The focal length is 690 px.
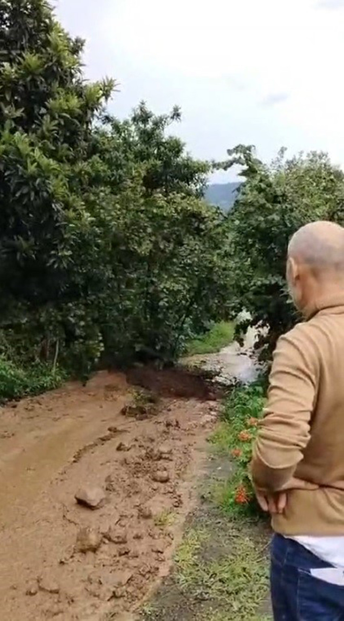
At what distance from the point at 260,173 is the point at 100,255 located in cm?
238

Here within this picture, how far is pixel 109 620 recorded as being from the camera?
3.53 m

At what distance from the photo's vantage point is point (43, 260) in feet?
26.7

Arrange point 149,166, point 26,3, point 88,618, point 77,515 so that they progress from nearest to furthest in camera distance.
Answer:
point 88,618
point 77,515
point 26,3
point 149,166

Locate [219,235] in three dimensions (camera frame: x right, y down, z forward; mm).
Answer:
(670, -1055, 9664)

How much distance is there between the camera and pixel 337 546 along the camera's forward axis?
171 centimetres

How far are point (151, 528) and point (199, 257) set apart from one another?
544cm

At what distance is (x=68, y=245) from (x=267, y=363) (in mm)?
3095

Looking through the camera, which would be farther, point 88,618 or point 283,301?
point 283,301

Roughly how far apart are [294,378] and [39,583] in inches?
113

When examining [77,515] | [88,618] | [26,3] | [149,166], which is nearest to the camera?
[88,618]

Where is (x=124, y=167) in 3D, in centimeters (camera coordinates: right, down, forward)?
(-66, -200, 956)

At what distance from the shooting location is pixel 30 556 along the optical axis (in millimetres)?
4207

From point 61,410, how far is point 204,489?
9.21ft

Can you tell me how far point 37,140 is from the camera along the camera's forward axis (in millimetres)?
7949

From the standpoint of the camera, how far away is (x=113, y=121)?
36.3ft

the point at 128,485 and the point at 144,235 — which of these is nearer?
the point at 128,485

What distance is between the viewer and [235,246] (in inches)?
364

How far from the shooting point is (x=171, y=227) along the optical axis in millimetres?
9297

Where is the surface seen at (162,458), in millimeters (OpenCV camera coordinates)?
(-83, 1298, 6012)

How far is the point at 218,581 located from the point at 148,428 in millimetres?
3331

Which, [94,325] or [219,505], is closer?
[219,505]

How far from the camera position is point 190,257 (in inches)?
373
